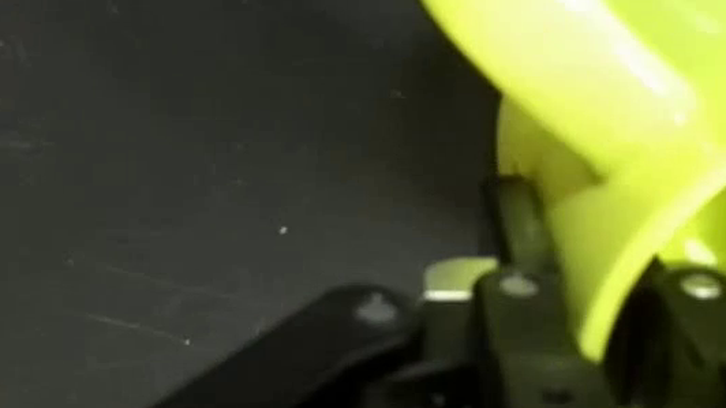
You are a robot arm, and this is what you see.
- Need depth of point <519, 288> from the camera. A rough figure will do.
- 127 mm
- what is distance of point <276, 390> to the camera
A rough figure will do.
- 106 mm
- Note to self: check how much farther point <636, 22> is from the camera than point <646, 397>. A rough figure will do.
- 29 mm
- please estimate depth for point <135, 302>
A rough figure will do.
- 229 mm
